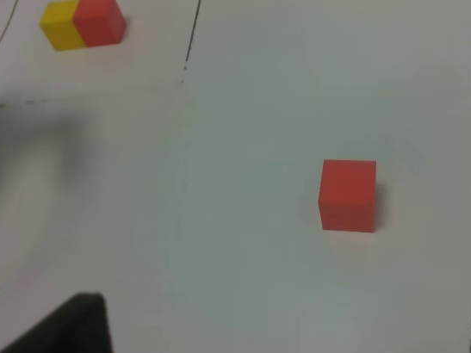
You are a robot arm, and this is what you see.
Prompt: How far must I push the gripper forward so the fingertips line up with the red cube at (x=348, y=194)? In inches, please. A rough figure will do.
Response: That'd be 9 in.

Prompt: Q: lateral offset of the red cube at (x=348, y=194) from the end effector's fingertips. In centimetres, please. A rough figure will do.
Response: Roughly 6 cm to the right.

